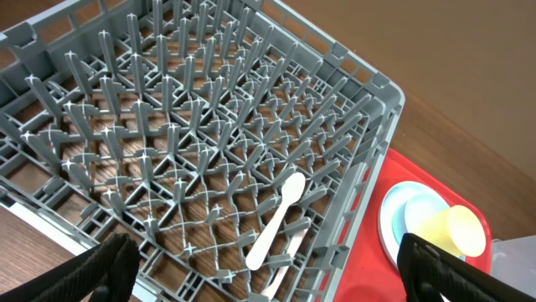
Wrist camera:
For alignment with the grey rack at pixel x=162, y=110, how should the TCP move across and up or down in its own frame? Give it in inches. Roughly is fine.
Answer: 6 inches to the left, then 2 inches down
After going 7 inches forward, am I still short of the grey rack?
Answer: Yes
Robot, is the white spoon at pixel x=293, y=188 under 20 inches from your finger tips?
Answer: Yes
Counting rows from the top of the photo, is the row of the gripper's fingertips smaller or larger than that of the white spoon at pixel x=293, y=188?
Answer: Larger
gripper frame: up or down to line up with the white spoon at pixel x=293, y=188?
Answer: Down
